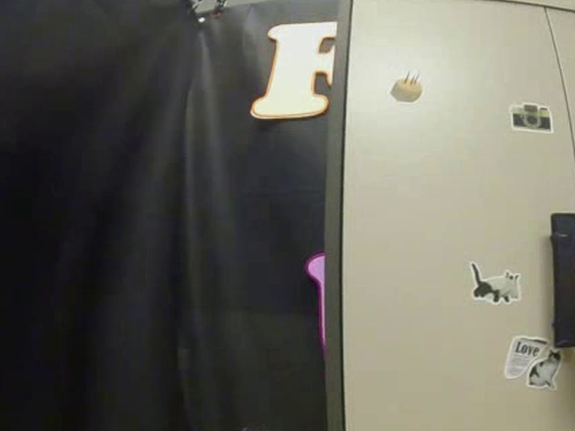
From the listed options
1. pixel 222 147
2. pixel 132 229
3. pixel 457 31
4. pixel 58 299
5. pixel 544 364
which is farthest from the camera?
pixel 222 147

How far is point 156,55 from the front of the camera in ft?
2.732

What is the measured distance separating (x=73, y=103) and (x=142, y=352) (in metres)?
0.506

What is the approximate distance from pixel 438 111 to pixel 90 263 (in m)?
0.560

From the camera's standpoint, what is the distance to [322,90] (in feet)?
3.028

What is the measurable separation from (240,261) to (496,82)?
64.3 cm

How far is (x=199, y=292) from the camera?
2.956 feet

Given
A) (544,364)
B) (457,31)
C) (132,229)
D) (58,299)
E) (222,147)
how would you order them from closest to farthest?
1. (544,364)
2. (457,31)
3. (58,299)
4. (132,229)
5. (222,147)

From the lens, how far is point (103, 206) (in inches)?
26.83

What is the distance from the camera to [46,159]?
0.516m

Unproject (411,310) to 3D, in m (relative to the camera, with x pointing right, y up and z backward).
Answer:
(0.116, -0.103, -0.387)

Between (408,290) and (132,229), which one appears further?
(132,229)

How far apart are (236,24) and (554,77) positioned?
87.7 centimetres

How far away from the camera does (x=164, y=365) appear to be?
0.810 metres

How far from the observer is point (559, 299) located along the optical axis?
32.8cm

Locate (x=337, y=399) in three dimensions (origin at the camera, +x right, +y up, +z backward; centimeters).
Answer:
(4.2, -20.3, -38.5)

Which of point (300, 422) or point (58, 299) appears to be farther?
point (300, 422)

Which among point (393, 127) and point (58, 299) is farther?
point (58, 299)

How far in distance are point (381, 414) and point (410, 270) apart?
167mm

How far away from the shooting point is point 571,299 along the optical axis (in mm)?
325

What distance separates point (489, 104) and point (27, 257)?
589mm

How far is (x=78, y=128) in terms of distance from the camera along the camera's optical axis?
587mm

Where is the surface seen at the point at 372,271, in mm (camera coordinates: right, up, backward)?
(80, -60, -401)
